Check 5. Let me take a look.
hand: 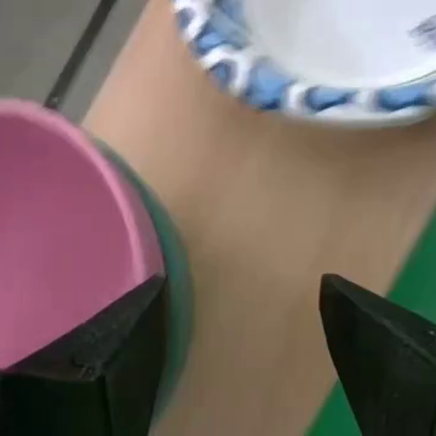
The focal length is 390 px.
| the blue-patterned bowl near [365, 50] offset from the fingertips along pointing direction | 10.6 centimetres. |
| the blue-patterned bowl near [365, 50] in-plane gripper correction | Right 6.3 centimetres, up 6.9 centimetres. |
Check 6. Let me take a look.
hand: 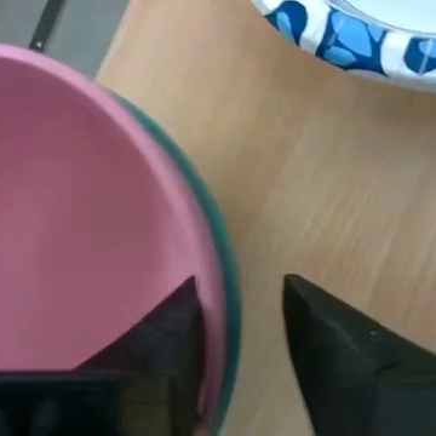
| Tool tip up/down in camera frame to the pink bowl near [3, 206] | Up. |
